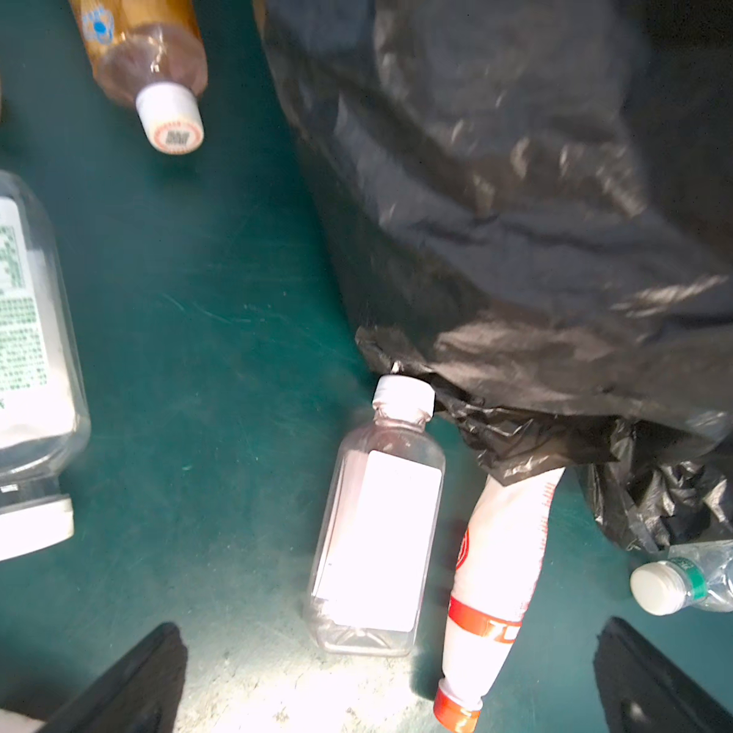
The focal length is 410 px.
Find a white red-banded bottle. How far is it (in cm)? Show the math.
Pixel: (499, 572)
Endpoints: (452, 587), (528, 605)
Span in the image = sqrt((528 - 452)**2 + (605 - 587)**2) = 78 px
True span ~ 5.1 cm
Distance from the camera = focal length * true span / span in the image = 410 * 5.1 / 78 = 26.8 cm
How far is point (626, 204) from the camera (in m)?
0.09
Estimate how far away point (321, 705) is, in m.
0.26
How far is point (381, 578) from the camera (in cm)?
23.9
